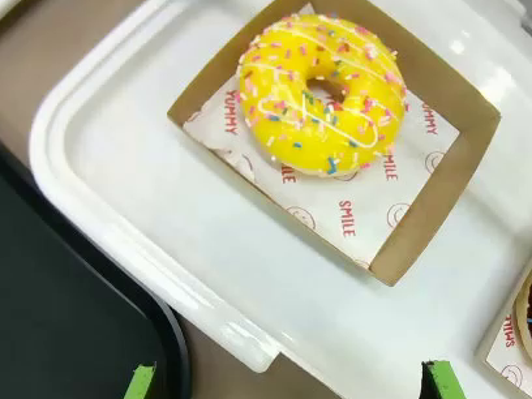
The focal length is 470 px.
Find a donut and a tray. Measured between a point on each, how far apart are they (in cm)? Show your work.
Donut: at (321, 137), depth ≈ 23.2 cm
Tray: at (157, 201), depth ≈ 23.9 cm
Difference in the image plane ≈ 9.2 cm
Depth difference = 23.9 - 23.2 = 0.7 cm
Straight-line distance = sqrt(difference in the image plane^2 + depth difference^2) = sqrt(9.2^2 + 0.7^2) = 9.2 cm
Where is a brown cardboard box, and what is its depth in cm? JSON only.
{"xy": [432, 78], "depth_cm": 27.1}
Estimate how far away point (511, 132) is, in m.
0.302
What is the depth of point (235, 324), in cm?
22.3
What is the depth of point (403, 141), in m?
0.280
